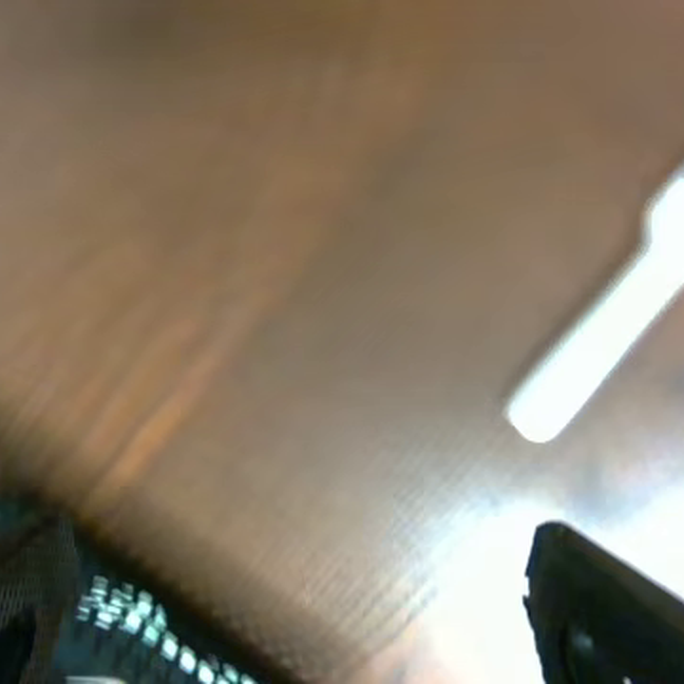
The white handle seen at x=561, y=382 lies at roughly 0.310 m from the camera.
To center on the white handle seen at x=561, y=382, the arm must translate right.
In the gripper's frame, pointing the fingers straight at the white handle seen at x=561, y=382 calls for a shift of 0.132 m to the right and 0.078 m down.
